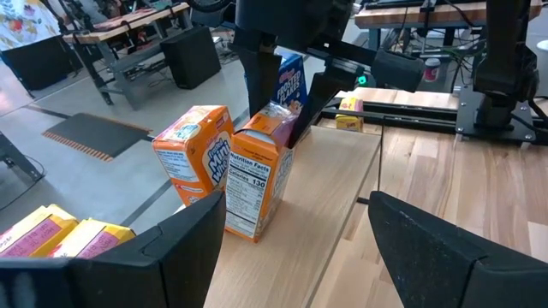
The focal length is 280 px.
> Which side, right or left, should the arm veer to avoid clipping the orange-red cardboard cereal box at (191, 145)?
Right.
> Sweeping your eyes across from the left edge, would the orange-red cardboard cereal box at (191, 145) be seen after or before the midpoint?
Before.
